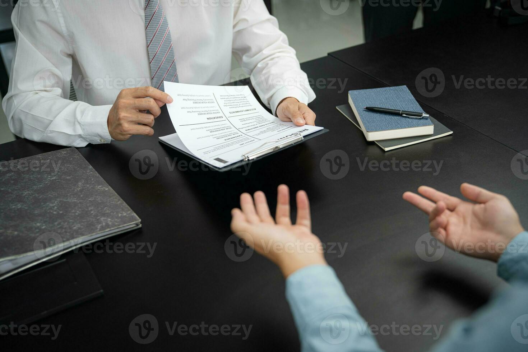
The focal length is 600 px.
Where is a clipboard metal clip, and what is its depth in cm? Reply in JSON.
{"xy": [273, 147], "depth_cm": 111.5}
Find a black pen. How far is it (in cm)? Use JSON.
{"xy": [398, 112], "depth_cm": 124.9}
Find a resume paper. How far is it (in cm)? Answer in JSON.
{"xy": [223, 123], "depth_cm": 121.9}
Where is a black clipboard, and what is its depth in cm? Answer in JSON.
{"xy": [258, 150], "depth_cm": 110.4}
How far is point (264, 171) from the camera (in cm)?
115.2
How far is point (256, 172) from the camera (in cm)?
115.0
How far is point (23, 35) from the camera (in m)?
1.362
